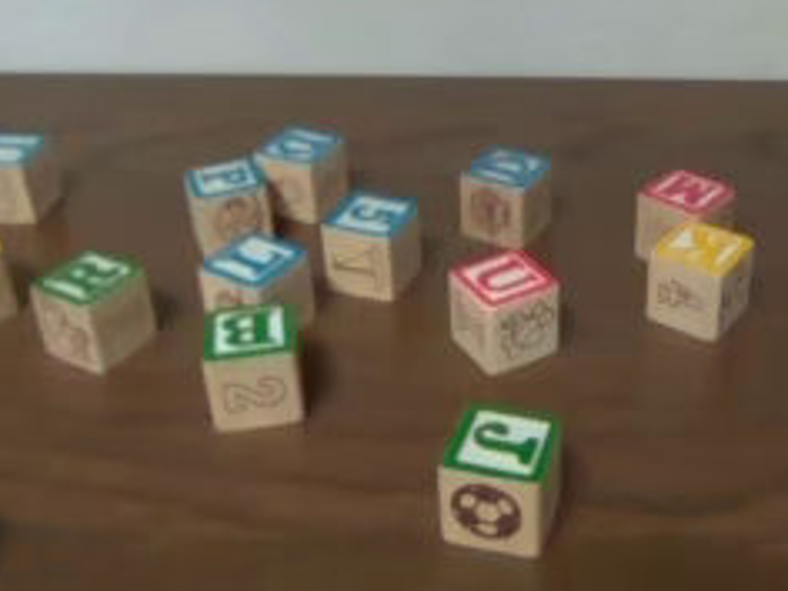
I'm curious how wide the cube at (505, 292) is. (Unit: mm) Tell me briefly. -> A gripper closing on the cube at (505, 292) needs an opening of about 39 mm.
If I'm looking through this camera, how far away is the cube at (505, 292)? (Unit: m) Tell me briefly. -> Relative to the camera, the cube at (505, 292) sits at a depth of 0.385 m.
